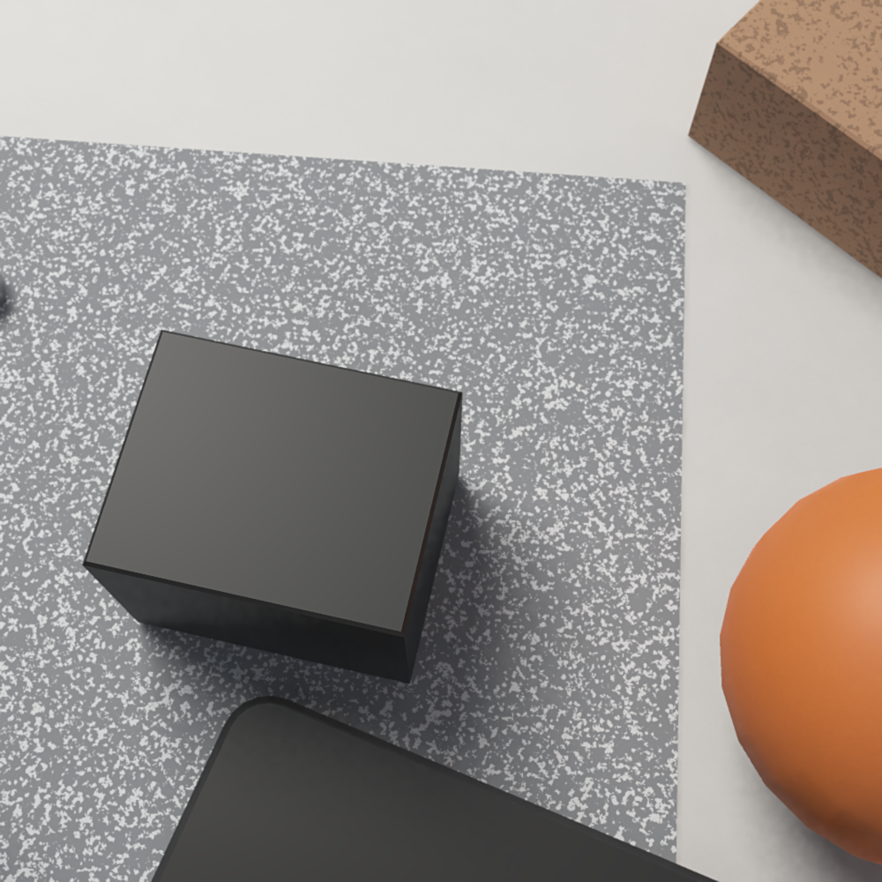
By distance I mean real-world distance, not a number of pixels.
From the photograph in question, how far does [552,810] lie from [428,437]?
0.092 m

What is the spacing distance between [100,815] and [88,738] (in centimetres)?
1.7

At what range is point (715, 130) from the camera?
0.344 m

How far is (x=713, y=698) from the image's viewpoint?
11.85 inches

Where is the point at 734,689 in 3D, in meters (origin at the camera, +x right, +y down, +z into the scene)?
(0.059, 0.050, 0.260)

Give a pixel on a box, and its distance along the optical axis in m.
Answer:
[280, 504], 0.262 m

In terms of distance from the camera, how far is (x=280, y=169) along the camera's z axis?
0.351 meters

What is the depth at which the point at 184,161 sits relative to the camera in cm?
35.2

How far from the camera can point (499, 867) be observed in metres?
0.279

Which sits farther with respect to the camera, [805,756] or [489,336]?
[489,336]

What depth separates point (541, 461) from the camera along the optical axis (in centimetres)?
32.1

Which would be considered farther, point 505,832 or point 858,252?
point 858,252

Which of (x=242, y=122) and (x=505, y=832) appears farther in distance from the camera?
(x=242, y=122)

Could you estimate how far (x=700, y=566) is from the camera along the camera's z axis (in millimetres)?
312

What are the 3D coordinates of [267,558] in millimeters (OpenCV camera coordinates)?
(-35, 23, 258)

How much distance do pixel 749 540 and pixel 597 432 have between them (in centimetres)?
4.5

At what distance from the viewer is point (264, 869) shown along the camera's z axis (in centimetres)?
27.9

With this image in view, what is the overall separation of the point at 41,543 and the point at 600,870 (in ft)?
0.497
